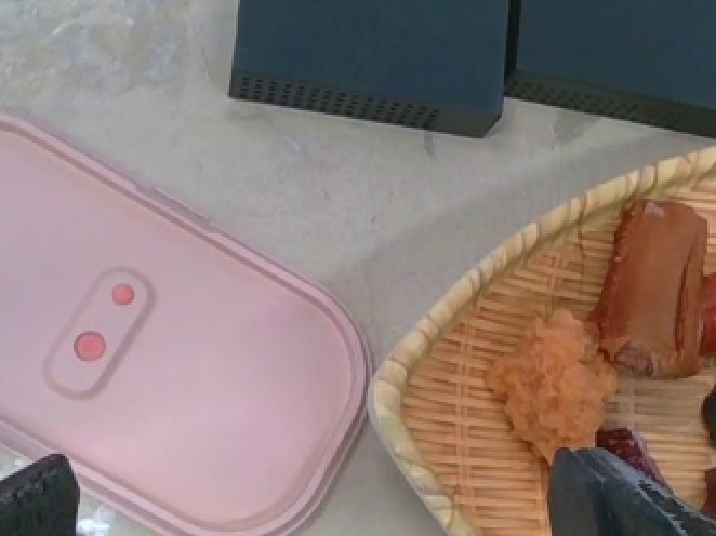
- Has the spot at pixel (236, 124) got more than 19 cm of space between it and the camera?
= yep
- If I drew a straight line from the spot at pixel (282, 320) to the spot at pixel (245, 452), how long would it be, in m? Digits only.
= 0.048
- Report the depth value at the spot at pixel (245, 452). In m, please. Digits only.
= 0.321
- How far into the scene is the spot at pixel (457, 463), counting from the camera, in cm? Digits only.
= 30.0
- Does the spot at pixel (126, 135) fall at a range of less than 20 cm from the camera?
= nope
